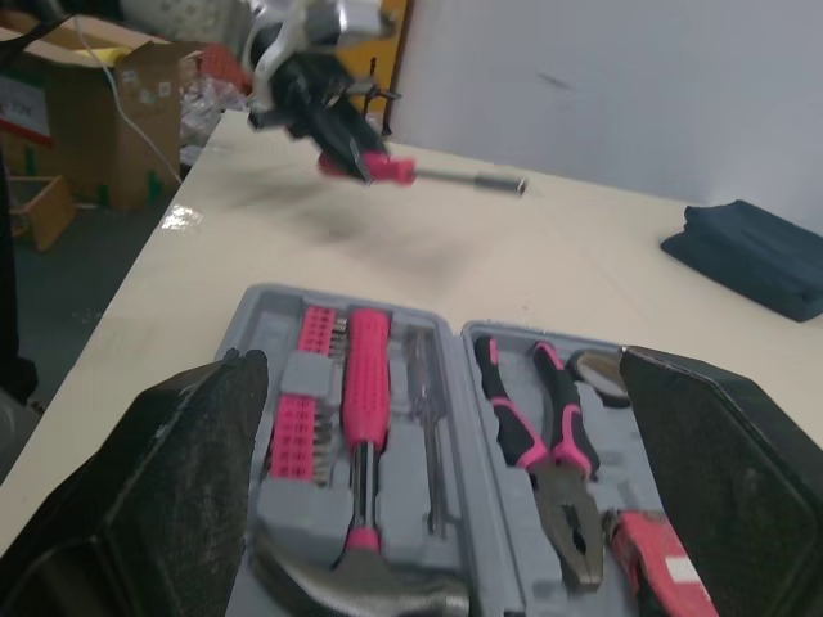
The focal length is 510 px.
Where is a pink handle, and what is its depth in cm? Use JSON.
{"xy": [364, 411], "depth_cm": 22.9}
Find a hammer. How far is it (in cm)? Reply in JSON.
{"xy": [361, 588], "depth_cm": 16.3}
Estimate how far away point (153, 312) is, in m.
0.281
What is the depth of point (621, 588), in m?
0.196
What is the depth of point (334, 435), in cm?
22.4
